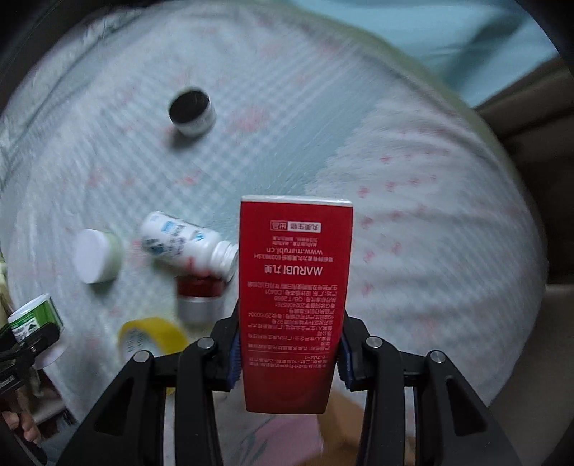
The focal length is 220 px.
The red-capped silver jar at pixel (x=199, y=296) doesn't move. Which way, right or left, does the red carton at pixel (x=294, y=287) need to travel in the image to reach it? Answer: left
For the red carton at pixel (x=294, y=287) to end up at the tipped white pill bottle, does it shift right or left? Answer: left
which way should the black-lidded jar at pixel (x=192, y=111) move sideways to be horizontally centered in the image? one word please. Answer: right
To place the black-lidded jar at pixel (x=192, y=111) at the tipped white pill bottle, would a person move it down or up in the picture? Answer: down
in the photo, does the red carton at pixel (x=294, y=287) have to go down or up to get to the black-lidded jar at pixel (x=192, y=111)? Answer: up
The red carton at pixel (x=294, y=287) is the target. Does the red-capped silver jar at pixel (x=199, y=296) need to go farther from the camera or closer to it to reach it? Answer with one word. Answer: closer
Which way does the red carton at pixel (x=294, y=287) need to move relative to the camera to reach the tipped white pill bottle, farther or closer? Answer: farther
